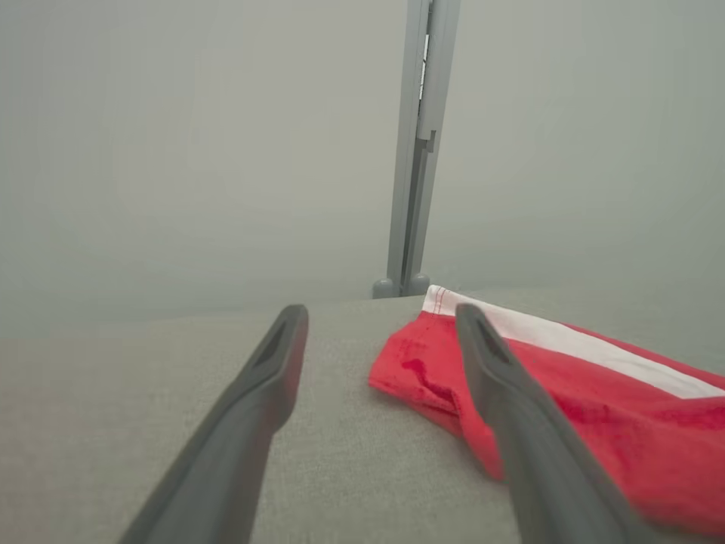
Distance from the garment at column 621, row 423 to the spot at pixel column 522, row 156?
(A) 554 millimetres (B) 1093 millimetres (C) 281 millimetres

A

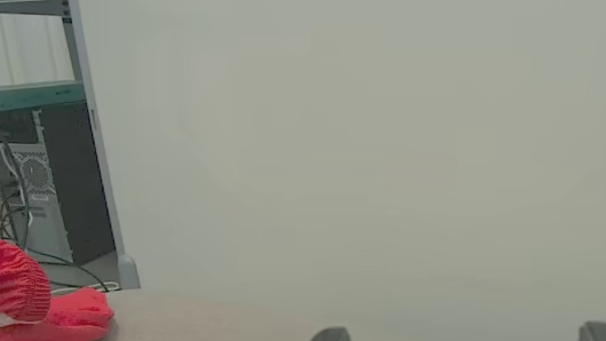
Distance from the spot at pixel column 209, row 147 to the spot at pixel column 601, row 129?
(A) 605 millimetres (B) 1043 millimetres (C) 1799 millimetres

A

